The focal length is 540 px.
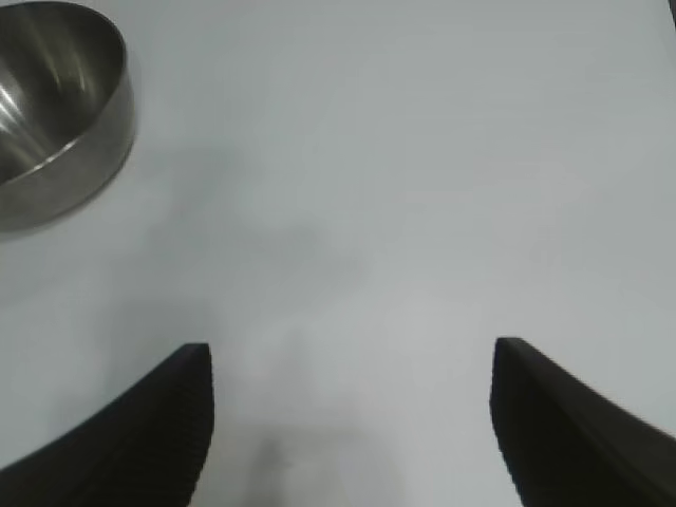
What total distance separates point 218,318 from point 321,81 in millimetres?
247

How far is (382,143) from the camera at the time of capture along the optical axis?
458 millimetres

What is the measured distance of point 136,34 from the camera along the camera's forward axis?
0.538 meters

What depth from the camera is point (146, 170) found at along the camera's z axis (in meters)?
0.442

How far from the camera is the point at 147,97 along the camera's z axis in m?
0.489

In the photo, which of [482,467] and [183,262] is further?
[183,262]

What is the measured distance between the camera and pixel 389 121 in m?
0.471

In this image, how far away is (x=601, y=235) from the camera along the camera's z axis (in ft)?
1.333

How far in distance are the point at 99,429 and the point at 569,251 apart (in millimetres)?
375

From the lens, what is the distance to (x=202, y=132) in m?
0.466

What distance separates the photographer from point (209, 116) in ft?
1.562

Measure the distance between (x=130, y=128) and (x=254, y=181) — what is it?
4.02 inches

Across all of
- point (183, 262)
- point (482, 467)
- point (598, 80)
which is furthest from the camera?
point (598, 80)

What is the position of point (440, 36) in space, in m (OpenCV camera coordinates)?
(0.098, -0.202, 0.535)

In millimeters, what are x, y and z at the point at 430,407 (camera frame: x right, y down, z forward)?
(55, 102, 335)

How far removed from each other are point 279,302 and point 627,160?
0.305 m

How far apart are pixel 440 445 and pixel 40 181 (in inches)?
11.83

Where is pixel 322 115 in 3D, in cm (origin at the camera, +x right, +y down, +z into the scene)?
(-1.6, -11.1, 47.5)

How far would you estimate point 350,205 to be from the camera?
423 mm

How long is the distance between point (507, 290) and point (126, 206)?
293 millimetres

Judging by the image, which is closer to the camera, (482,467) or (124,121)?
(482,467)

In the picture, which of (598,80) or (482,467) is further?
(598,80)

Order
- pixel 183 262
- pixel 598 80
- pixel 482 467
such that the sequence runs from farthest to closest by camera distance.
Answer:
pixel 598 80
pixel 183 262
pixel 482 467
